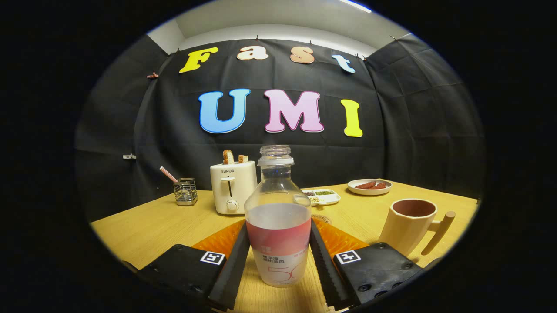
Seen from the camera, the toaster at column 233, row 187 lies at a depth of 352 millimetres.
Looking at the point at column 184, row 207 and the point at column 339, row 144, what sits nearer the lens is the point at column 184, row 207.
The range from the camera to the point at column 241, row 228 is 117 millimetres.
In this photo, of the point at column 284, row 185 and the point at column 210, row 224, the more distant one is the point at column 210, row 224.
The camera is separated from the point at column 334, row 79 by 820 millimetres.
The point at column 273, row 134 is at a depth of 732 millimetres.
Going straight from the toaster at column 233, row 187 to the point at column 334, row 79 covers 1032 millimetres.
